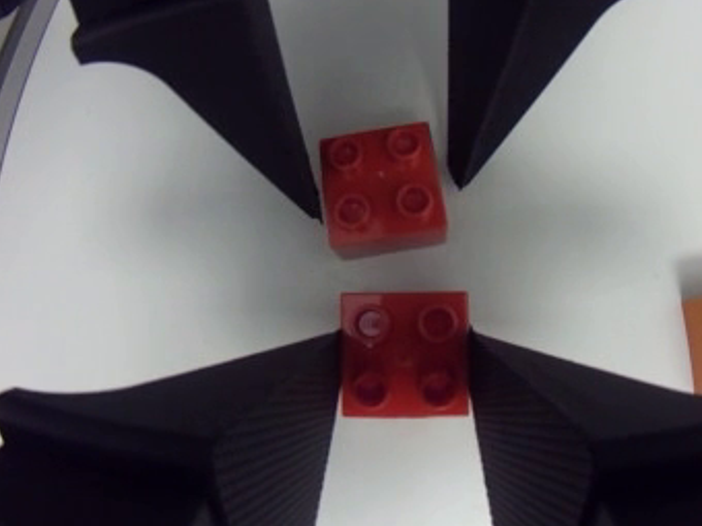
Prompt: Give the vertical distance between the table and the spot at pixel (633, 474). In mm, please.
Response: Its height is 93 mm.

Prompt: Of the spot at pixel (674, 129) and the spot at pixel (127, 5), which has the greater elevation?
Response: It's the spot at pixel (127, 5).

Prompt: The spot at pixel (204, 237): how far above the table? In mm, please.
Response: Its height is 0 mm.

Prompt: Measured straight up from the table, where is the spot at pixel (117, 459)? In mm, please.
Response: It's 97 mm up.

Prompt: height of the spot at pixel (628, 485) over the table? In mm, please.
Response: It's 92 mm up.

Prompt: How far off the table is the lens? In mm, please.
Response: It's 136 mm up.

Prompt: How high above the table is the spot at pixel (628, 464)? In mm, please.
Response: It's 93 mm up.

